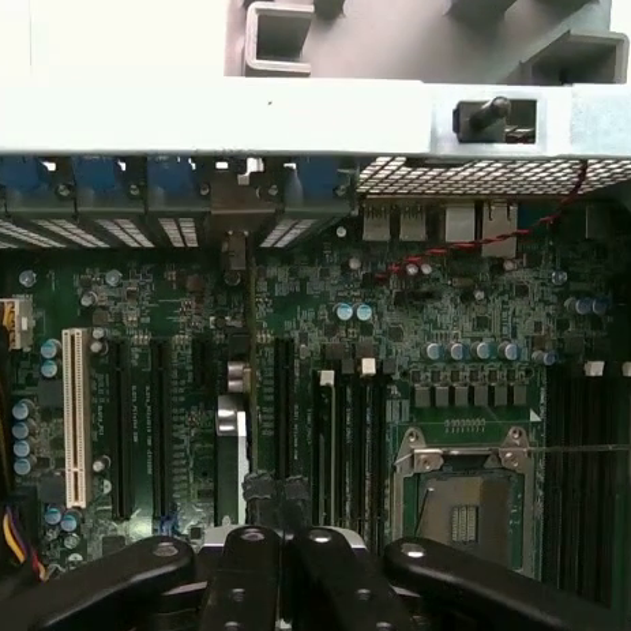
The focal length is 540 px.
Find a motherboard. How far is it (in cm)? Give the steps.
Location: (352, 374)
Edges: (11, 382), (545, 391)
Size in pixels = sqrt((545 - 11)^2 + (391 - 382)^2) = 534 px
True size ≈ 27.5 cm
Depth = focal length * true size / size in pixels = 540 * 27.5 / 534 = 27.8 cm
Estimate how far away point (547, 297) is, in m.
0.280
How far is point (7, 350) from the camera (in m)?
0.219
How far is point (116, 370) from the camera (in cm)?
26.4
